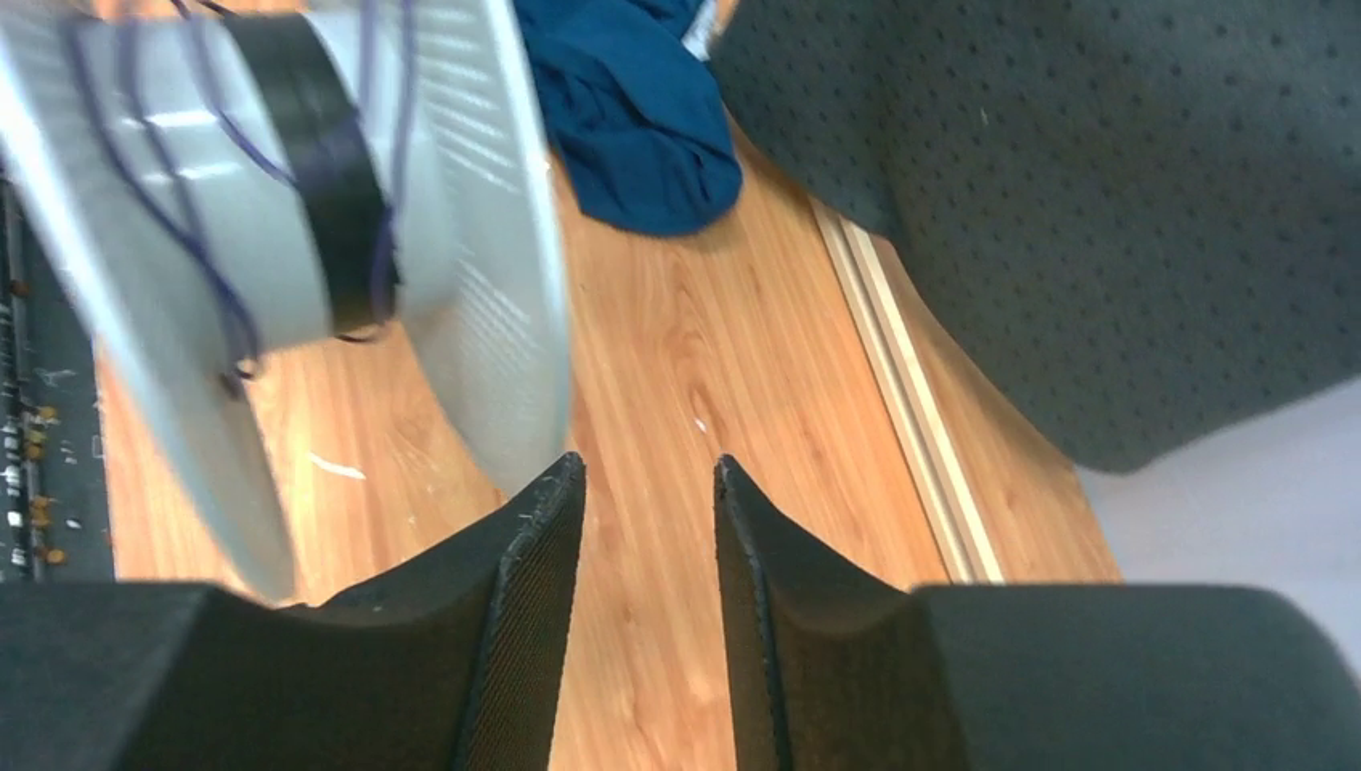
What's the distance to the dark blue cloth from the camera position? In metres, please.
Approximately 0.537 m.
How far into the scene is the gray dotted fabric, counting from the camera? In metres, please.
About 0.421 m from the camera.
